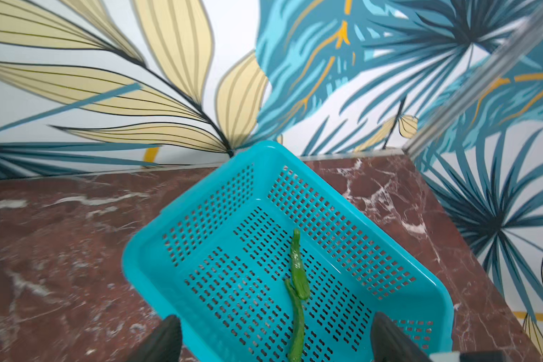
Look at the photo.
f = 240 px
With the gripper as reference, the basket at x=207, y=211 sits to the left.
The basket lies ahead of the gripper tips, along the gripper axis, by 21.8cm.
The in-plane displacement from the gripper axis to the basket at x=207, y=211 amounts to 9.3cm left and 9.0cm down.
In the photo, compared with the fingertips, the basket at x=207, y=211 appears higher.
